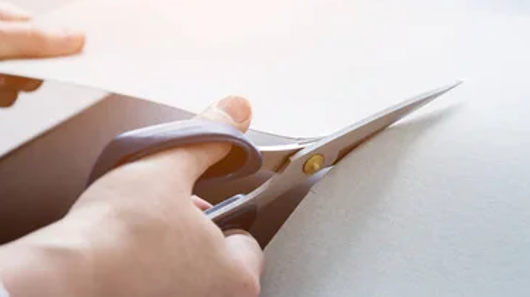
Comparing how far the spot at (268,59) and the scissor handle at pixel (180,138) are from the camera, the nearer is the scissor handle at pixel (180,138).
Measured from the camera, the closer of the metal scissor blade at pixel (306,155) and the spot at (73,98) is the metal scissor blade at pixel (306,155).
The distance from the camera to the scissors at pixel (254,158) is 58.5 centimetres.
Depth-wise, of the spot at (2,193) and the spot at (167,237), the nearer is the spot at (167,237).
